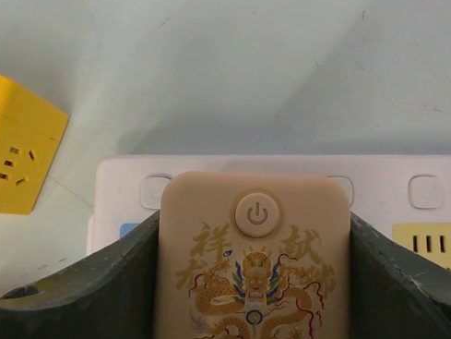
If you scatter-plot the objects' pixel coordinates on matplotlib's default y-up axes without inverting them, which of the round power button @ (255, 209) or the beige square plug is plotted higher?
the beige square plug
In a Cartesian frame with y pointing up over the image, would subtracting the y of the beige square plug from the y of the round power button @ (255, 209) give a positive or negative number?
positive
